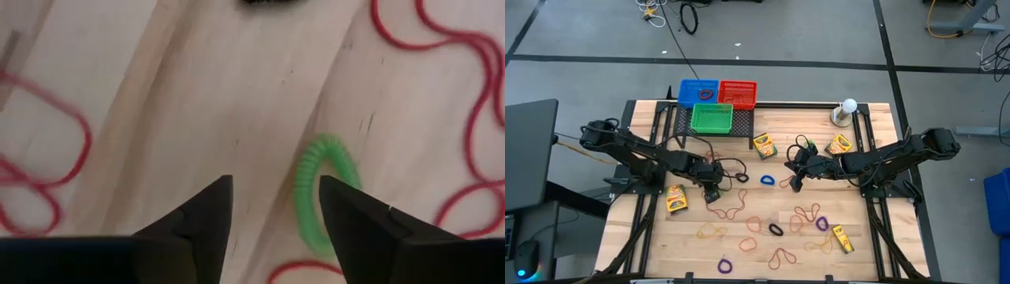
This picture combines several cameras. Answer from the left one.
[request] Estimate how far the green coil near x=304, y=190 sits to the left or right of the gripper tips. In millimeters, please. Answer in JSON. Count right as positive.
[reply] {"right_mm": 16}
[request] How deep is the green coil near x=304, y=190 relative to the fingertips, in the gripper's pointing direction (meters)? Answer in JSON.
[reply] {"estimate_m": 0.019}
